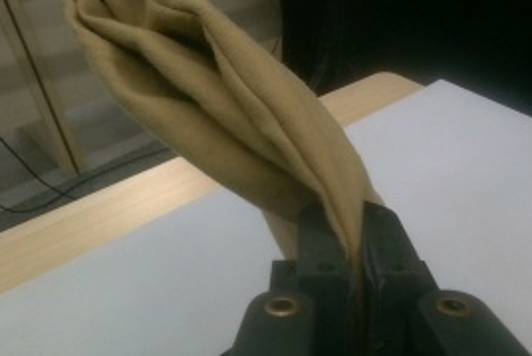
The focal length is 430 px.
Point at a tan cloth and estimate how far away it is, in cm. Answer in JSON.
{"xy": [191, 76], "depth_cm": 10.6}
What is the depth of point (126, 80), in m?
0.111
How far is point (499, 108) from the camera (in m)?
0.571
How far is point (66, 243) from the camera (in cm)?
40.3
